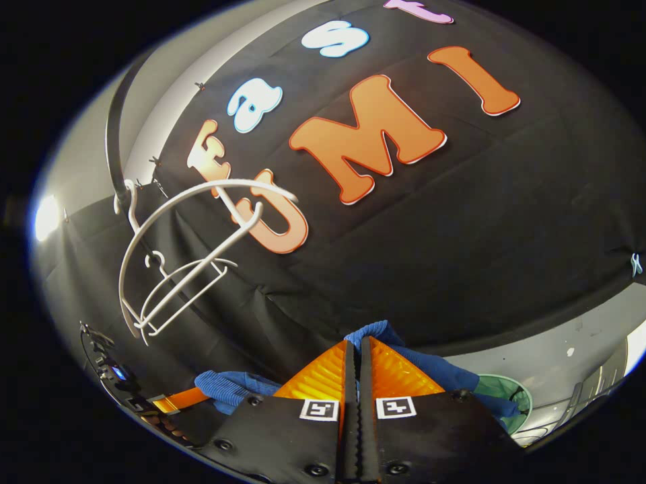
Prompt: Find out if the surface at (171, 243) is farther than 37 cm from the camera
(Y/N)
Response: Y

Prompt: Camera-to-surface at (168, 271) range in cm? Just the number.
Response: 77.1

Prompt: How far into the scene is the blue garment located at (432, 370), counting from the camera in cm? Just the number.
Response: 11.1

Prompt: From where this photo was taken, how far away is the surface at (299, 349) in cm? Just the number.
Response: 91.1

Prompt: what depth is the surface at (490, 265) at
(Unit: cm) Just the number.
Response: 53.9

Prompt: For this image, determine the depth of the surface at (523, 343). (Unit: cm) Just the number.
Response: 61.3

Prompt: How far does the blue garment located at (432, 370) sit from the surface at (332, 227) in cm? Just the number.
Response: 60.2

